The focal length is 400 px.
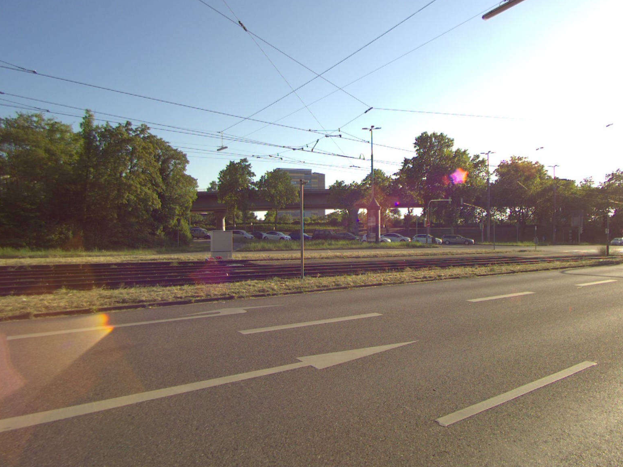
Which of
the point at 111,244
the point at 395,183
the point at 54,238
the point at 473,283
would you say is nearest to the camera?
the point at 473,283

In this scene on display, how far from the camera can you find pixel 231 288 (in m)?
9.97

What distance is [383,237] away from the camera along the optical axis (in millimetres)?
47363

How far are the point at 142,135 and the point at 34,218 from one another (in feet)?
36.6

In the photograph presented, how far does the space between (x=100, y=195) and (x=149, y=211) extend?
564 cm

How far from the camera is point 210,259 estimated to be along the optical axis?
836 inches

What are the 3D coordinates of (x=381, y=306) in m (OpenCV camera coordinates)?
(1.41, 1.42, 8.02)

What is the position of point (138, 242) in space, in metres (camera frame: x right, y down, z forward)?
(-15.61, 0.76, 36.19)

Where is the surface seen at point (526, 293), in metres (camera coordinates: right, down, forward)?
(5.37, 1.45, 9.90)

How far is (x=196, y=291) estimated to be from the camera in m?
9.43

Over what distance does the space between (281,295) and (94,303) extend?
3.96 m

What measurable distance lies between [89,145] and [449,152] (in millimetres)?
50172

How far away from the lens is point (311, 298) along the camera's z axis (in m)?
9.16

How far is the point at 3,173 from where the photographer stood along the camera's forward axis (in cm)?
3988

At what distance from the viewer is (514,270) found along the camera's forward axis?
16467 millimetres

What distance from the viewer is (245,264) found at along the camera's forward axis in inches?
709

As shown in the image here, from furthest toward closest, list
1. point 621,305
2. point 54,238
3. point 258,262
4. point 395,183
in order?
point 395,183 > point 54,238 > point 258,262 > point 621,305

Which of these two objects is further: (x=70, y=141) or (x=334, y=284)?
(x=70, y=141)

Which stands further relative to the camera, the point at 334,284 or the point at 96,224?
the point at 96,224

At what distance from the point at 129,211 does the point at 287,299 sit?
3963 cm

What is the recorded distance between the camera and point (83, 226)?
34.5 metres

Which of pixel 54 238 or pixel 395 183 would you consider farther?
pixel 395 183

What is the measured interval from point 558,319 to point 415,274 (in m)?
6.91
